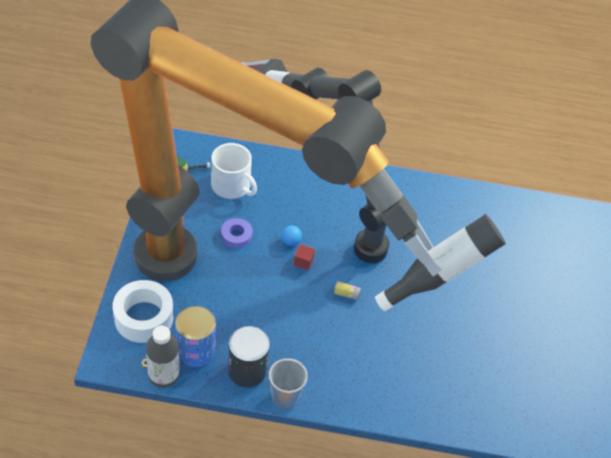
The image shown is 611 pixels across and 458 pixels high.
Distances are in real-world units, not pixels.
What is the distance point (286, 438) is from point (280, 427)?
0.037 metres

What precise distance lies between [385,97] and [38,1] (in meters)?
1.401

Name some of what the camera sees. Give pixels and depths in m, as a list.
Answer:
- bottle (447, 260): 1.614 m
- block (304, 257): 2.056 m

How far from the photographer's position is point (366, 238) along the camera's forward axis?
206.9 centimetres

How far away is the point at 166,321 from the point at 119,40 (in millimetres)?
600

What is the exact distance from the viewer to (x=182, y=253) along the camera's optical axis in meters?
2.036

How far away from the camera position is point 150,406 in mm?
2828

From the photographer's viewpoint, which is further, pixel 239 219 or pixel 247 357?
pixel 239 219

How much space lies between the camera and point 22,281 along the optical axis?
3.053m

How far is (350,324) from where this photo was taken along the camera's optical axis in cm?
200.4

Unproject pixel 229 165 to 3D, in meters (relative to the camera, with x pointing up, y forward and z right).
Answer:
(0.142, 2.216, -0.170)

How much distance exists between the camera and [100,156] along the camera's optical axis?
338.8 centimetres

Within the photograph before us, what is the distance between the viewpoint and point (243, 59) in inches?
147.44

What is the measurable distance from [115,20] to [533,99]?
246.3 centimetres

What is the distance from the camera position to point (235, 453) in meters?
2.761

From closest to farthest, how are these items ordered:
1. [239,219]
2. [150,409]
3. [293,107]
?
1. [293,107]
2. [239,219]
3. [150,409]

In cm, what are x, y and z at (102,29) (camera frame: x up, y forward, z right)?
(31.6, 156.7, -32.1)

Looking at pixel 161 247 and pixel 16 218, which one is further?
pixel 16 218
